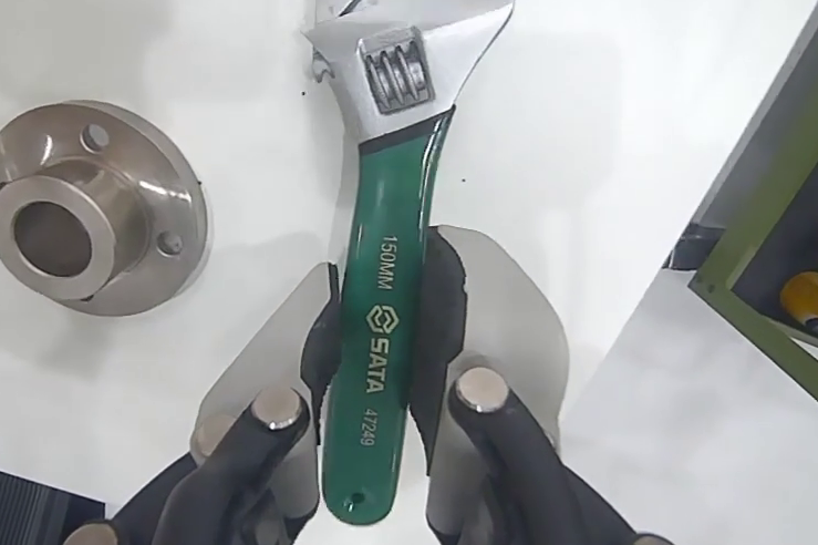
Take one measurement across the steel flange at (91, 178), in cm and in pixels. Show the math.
True size ≈ 5.5 cm
Endpoints: (86, 102), (102, 314)
Apparent size = √((102 - 86)² + (314 - 102)²) = 213 px
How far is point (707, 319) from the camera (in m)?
0.843
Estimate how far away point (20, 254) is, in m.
0.124
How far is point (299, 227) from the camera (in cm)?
14.2
